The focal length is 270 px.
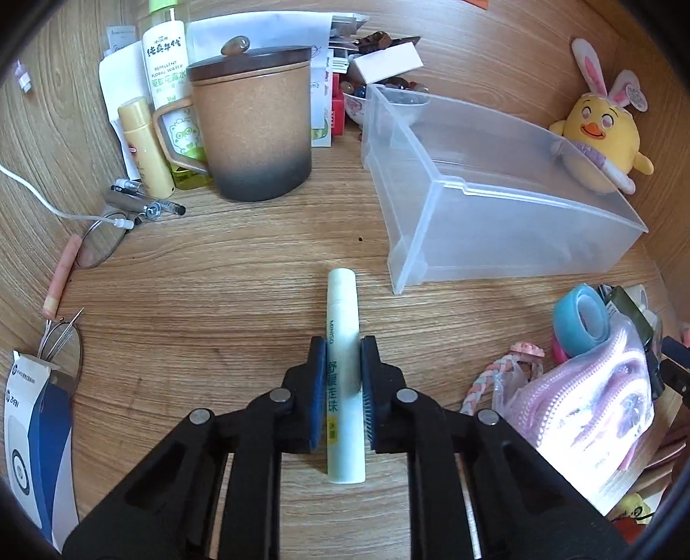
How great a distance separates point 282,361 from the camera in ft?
0.41

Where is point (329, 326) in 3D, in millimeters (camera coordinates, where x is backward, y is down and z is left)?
(-128, 23, 8)

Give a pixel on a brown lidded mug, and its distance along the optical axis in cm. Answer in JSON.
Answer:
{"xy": [255, 125], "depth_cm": 14.1}

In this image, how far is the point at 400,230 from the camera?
0.14m

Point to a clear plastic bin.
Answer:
(496, 203)

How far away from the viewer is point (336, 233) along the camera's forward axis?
0.590 feet

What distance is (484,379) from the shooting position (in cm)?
12.1

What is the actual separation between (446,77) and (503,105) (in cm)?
11.5

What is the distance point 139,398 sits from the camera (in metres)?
0.10

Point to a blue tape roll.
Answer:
(582, 319)

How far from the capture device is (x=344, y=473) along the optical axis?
0.08 meters

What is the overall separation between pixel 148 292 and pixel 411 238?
0.17m

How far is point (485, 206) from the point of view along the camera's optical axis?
102 millimetres

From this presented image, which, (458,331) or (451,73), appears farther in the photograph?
(451,73)

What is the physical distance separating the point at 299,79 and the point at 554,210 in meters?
0.17

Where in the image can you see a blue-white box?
(35, 440)

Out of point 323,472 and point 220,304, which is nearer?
point 323,472

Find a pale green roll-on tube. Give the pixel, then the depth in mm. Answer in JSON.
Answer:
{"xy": [343, 310], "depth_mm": 130}

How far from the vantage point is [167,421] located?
99mm

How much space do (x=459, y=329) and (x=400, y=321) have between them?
36mm

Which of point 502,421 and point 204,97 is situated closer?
point 502,421

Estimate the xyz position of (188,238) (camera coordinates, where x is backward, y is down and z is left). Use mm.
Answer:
(-171, -30, 117)
